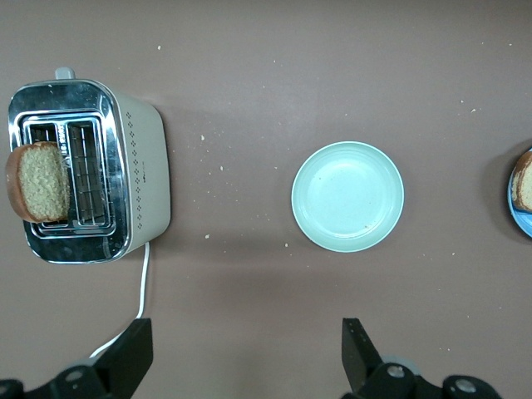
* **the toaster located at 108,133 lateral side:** left
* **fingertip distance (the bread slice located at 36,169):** 15 inches
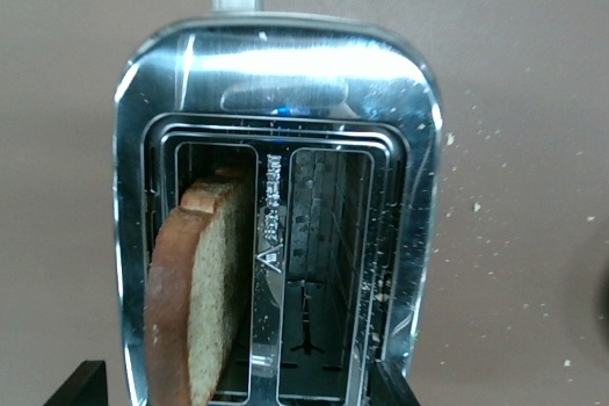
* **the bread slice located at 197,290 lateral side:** left
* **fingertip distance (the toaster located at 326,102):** 4 inches
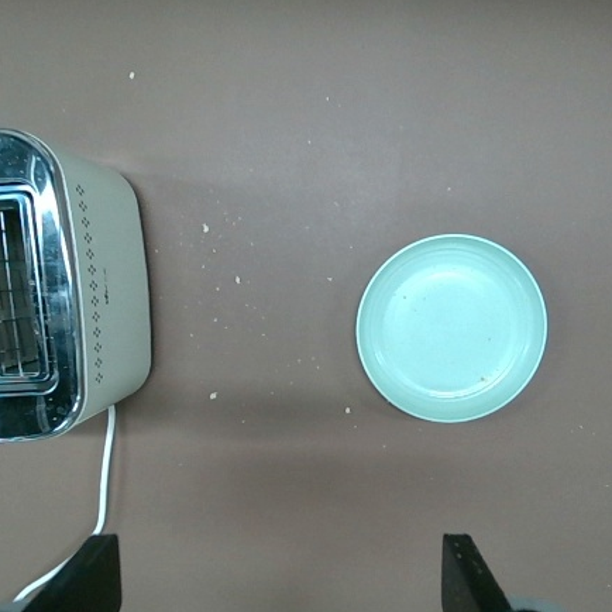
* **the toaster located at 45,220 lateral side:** left
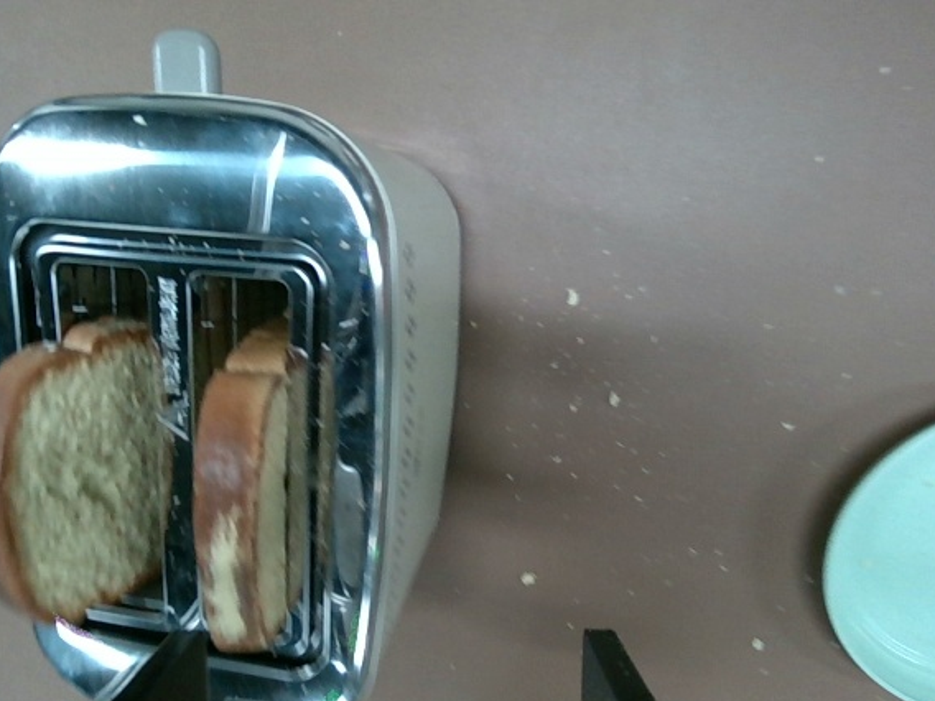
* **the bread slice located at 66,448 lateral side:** left
